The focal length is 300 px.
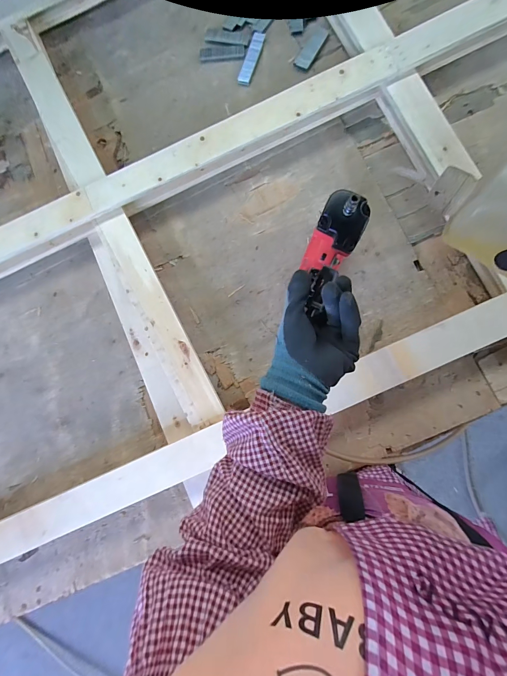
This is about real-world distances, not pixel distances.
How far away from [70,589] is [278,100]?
1.063m

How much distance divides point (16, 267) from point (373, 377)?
0.797 m

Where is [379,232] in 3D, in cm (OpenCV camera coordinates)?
(26.6, -22.4, 63.1)

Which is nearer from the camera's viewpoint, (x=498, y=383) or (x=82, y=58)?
(x=498, y=383)

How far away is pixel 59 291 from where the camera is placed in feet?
2.223

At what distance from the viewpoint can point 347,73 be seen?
61.3 cm

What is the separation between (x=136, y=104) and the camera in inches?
28.59

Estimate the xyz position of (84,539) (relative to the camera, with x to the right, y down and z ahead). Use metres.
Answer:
(-0.336, 0.402, 0.595)

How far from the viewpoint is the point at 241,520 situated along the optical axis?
0.848ft

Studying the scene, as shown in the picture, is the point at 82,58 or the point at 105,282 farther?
the point at 82,58

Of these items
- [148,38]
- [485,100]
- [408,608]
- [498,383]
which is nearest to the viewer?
[408,608]

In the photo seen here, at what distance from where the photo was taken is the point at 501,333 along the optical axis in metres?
0.534

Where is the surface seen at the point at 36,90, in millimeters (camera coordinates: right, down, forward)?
(-493, -562, 678)

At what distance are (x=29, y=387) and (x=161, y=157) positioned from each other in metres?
0.568

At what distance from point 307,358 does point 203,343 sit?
1.282 ft

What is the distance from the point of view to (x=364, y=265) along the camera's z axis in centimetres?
62.1

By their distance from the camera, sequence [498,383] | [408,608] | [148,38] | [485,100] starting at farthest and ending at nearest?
[148,38] > [485,100] > [498,383] > [408,608]

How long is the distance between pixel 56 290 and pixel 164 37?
2.224ft

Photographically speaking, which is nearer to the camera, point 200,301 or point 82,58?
point 200,301

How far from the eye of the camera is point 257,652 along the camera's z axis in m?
0.148

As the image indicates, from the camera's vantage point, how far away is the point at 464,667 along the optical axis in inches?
6.07

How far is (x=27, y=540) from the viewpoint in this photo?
54.8 centimetres

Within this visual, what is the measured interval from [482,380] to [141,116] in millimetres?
957
